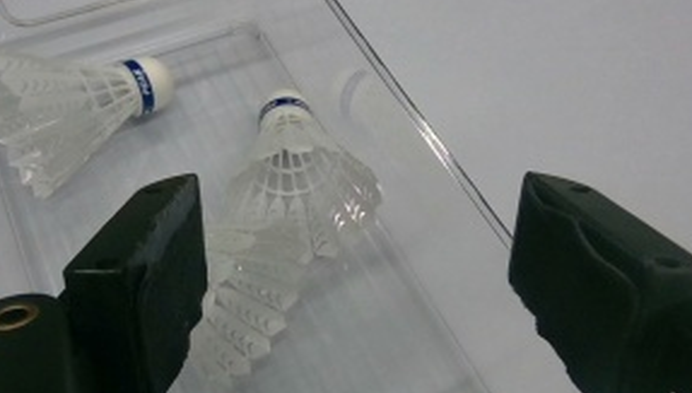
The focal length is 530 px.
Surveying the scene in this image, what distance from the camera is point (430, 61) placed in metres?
0.312

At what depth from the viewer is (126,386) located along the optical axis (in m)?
0.073

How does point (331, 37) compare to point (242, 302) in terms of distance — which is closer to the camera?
point (242, 302)

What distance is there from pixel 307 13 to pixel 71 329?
28.1cm

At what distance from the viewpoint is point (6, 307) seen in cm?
7.1

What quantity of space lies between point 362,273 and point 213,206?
0.077 m

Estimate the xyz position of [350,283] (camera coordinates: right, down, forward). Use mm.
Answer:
(2, 39, 235)

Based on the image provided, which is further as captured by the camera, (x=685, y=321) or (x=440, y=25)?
(x=440, y=25)

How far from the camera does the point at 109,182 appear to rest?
24.5 cm

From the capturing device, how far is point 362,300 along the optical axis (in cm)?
23.1

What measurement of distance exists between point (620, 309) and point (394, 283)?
0.532ft

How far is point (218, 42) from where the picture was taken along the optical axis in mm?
297

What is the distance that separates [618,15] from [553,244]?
321 millimetres

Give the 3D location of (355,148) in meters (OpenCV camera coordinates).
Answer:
(0.005, -0.024, 0.273)

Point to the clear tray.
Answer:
[440,160]

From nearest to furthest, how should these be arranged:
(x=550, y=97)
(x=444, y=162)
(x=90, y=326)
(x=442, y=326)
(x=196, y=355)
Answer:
(x=90, y=326), (x=196, y=355), (x=442, y=326), (x=444, y=162), (x=550, y=97)

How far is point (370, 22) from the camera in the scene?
1.053ft

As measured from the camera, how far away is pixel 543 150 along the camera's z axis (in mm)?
289
